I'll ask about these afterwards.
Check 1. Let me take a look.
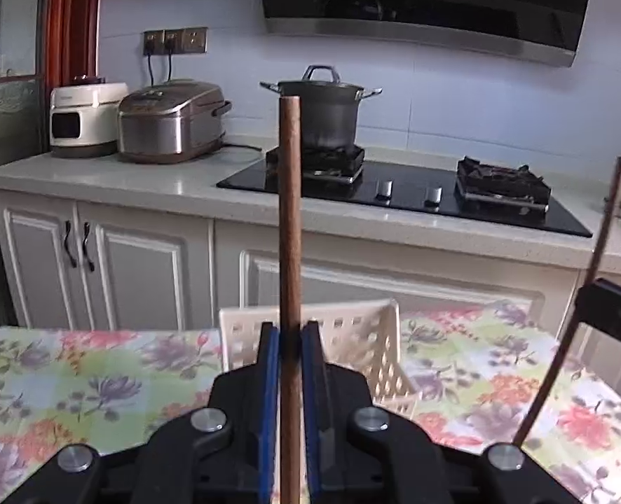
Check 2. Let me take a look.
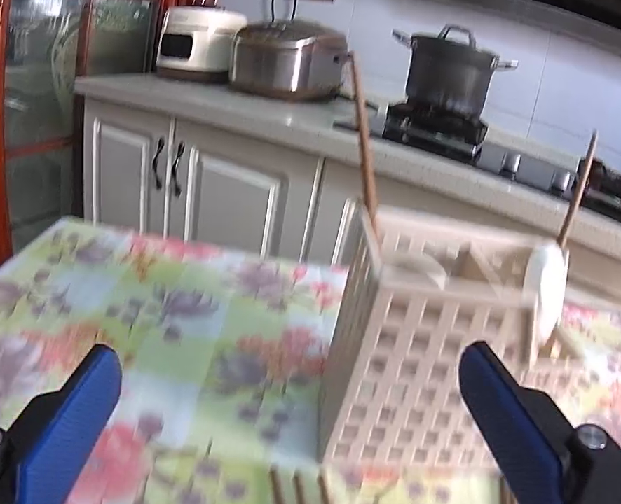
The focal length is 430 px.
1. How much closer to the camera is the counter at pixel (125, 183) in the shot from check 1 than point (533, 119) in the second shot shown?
17.1 centimetres
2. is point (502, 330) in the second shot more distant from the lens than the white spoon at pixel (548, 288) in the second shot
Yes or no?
no
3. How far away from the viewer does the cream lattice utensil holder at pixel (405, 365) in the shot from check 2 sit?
21.0 centimetres
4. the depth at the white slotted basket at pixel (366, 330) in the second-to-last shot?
37.3 centimetres
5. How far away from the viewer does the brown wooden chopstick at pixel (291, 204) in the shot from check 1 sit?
12.1 centimetres
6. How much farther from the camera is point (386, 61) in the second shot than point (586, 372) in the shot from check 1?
70.8 centimetres
